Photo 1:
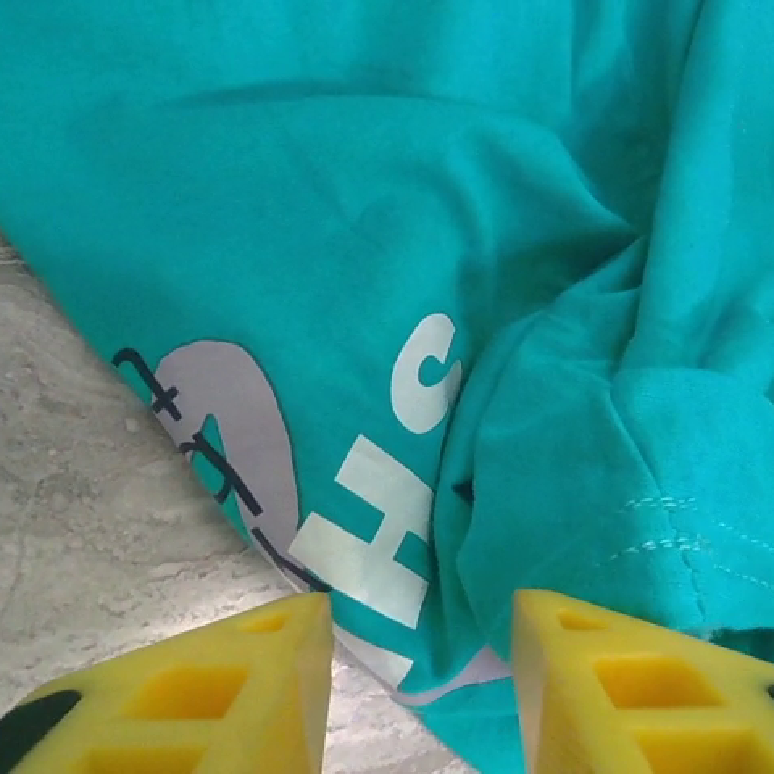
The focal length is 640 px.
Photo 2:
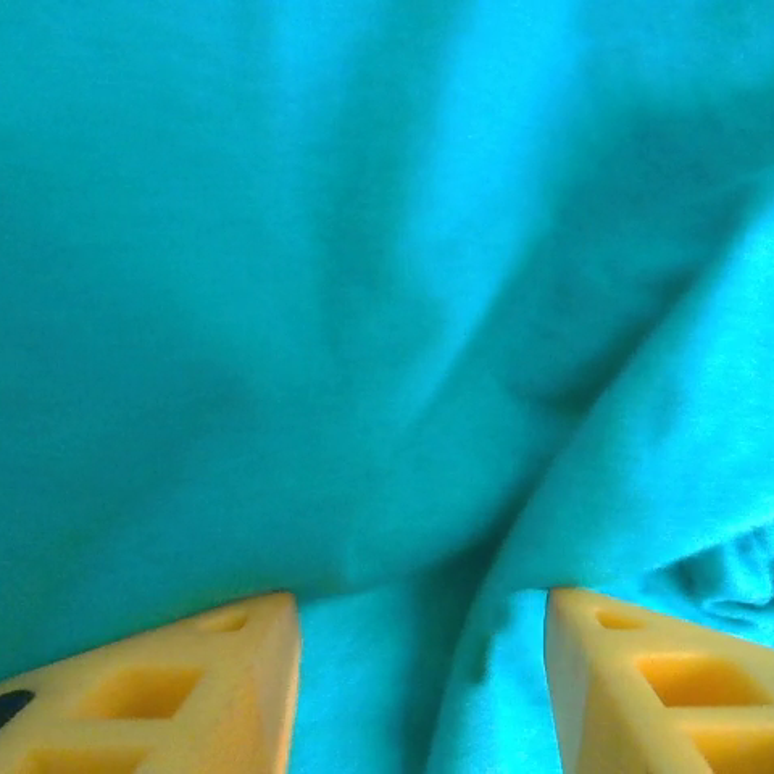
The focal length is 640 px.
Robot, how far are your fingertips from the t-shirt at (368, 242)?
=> Distance from the fingertips to the t-shirt at (368, 242): 6 centimetres.
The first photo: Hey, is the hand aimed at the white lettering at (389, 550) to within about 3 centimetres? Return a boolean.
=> true
